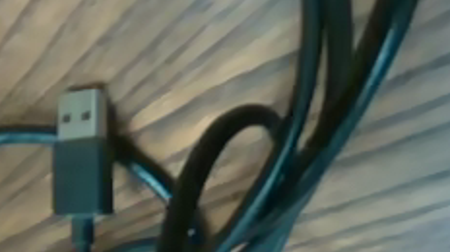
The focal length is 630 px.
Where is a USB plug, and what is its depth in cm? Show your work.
Location: (86, 152)
Edge pixels: (83, 88), (83, 216)
Apparent size = 216 - 88 = 128 px
Actual size ≈ 3.1 cm
Distance = focal length × actual size / apparent size = 630 × 3.1 / 128 = 15.3 cm
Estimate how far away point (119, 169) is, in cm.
16.4
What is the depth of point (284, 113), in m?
0.13
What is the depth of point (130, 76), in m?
0.14
